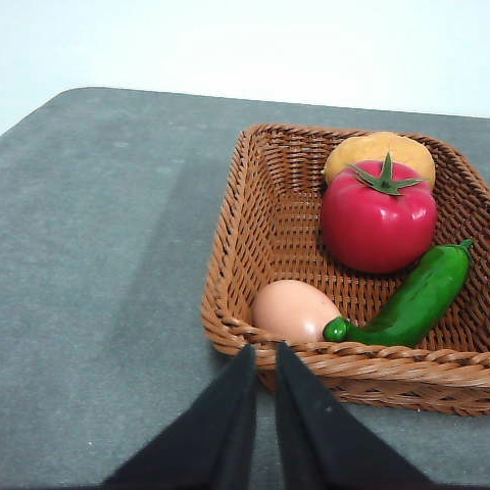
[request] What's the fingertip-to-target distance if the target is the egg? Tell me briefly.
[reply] approx 12.3 centimeters
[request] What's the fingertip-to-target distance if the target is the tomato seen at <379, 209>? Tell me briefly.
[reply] approx 19.8 centimeters
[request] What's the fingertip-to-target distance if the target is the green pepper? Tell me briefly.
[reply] approx 17.4 centimeters
